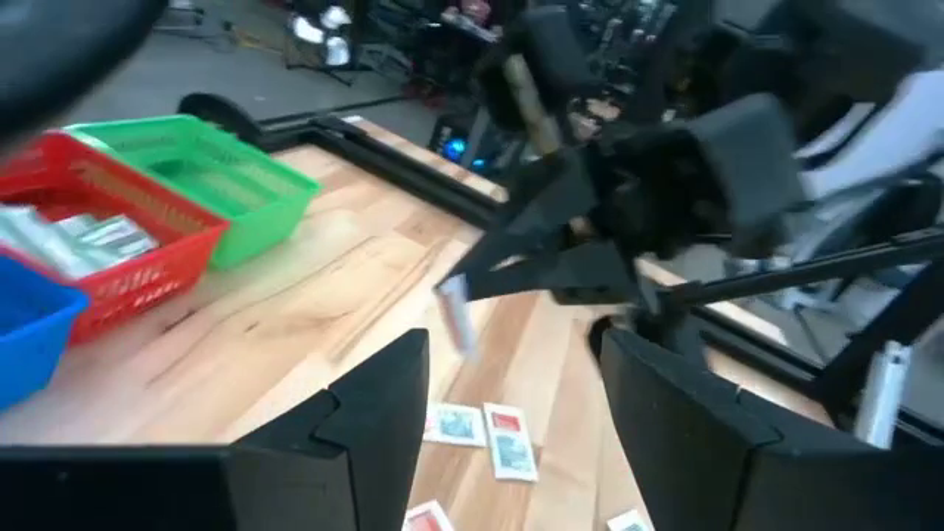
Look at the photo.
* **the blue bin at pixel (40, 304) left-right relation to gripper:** Left.
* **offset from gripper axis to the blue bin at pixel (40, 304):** Left: 226 mm / down: 41 mm.
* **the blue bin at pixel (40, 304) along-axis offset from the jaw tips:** 117 mm.
